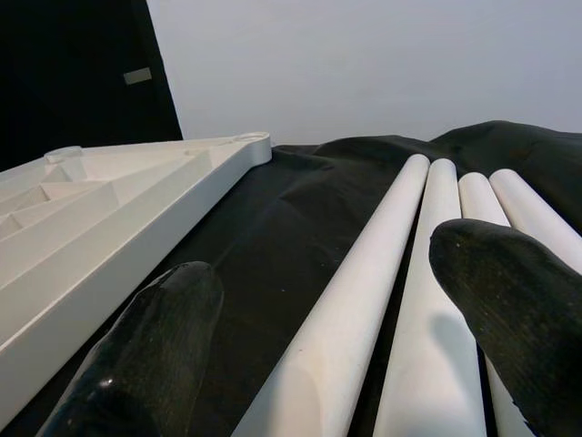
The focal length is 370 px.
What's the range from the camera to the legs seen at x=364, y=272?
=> roughly 6.8 inches
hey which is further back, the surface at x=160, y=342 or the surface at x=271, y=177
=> the surface at x=271, y=177
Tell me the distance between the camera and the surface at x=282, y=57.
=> roughly 22.7 inches
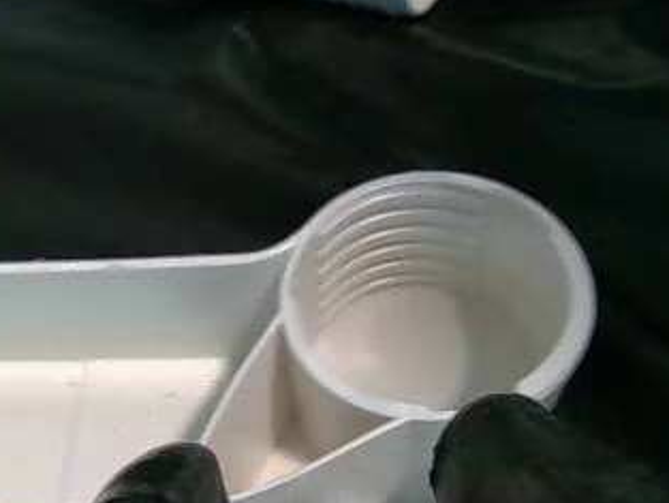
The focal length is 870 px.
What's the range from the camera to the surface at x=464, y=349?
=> roughly 6.7 inches
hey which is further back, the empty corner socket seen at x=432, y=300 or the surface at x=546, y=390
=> the empty corner socket seen at x=432, y=300
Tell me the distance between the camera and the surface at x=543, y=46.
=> roughly 9.8 inches
